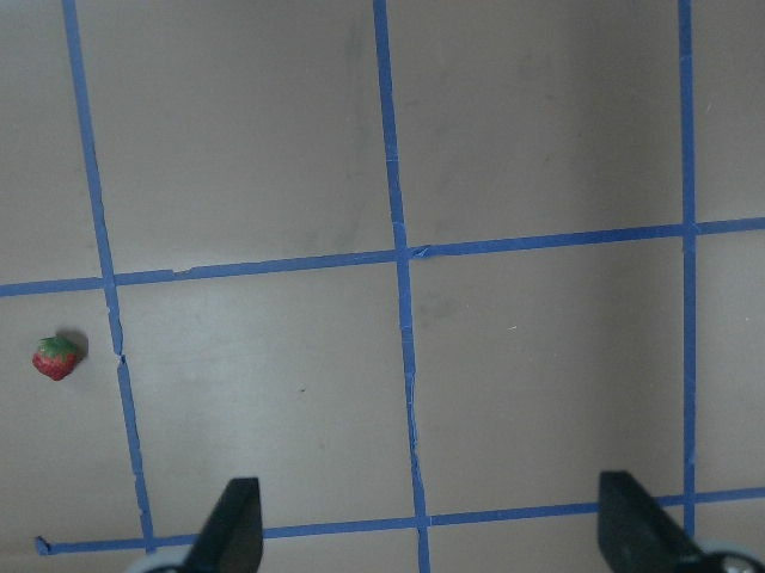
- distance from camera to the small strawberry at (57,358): 44.3 centimetres
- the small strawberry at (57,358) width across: 3.3 centimetres
